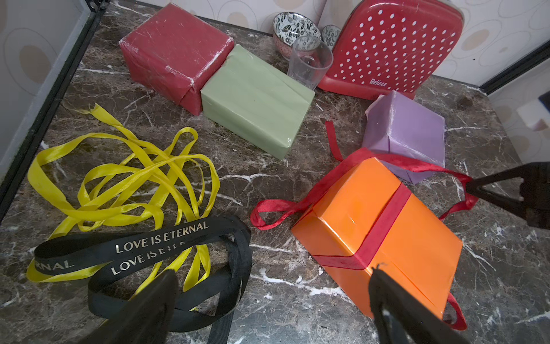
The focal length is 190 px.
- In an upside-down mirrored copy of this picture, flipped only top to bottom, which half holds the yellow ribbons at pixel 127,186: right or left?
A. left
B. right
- A. left
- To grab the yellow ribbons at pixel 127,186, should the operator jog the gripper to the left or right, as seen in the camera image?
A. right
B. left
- B. left
